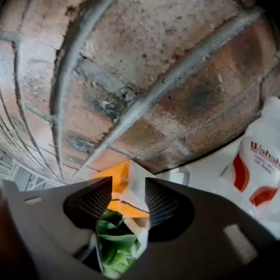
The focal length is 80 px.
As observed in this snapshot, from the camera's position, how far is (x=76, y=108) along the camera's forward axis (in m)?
0.059

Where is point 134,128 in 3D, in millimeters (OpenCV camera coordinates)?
(-6, -12, 82)

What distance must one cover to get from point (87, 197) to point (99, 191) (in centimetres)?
2.0

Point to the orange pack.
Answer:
(117, 184)

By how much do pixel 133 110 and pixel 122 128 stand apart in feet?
0.081

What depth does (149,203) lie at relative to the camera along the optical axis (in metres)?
0.086

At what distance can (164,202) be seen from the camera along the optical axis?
62mm

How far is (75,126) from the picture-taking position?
77 millimetres

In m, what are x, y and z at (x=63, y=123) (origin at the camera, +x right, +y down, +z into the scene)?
(-0.089, -0.019, 0.072)

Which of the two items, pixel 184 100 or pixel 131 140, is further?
pixel 131 140

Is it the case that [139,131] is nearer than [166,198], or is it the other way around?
[166,198]

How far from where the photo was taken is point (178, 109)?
0.213 feet

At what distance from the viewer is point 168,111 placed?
0.067 metres

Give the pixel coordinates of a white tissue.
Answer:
(137, 184)

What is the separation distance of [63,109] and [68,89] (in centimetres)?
2.6

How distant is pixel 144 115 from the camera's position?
0.070 metres

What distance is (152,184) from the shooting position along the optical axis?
82mm

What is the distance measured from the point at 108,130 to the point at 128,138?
2.5 cm

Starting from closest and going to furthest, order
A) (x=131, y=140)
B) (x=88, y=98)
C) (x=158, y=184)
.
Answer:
1. (x=88, y=98)
2. (x=158, y=184)
3. (x=131, y=140)
